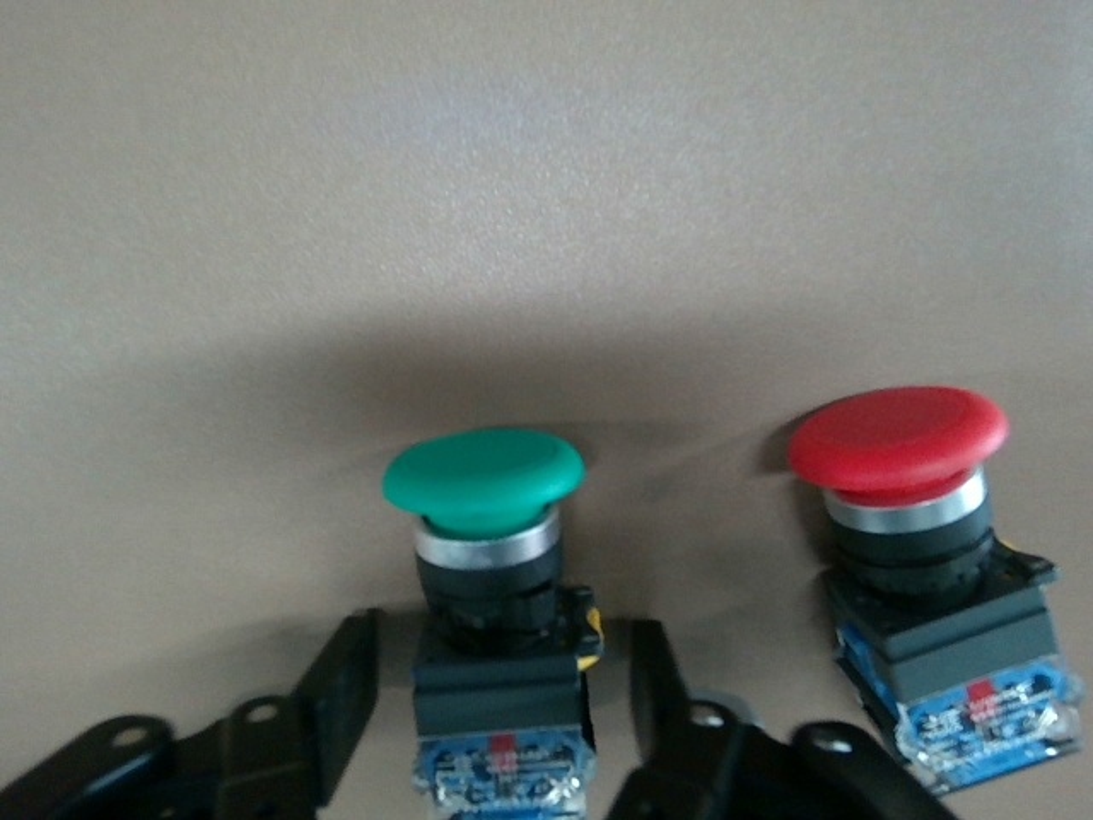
**Question:** How long is the green-capped push button at its longest point?
**Answer:** Judging from the image, the green-capped push button is about 0.038m long.

